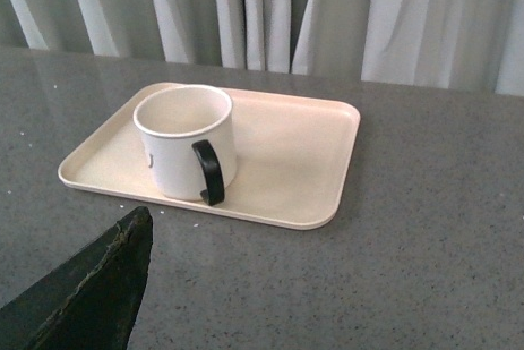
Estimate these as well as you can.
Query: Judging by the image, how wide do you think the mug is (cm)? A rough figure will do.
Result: 8
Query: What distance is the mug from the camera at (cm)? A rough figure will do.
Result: 48
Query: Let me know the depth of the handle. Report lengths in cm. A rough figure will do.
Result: 41
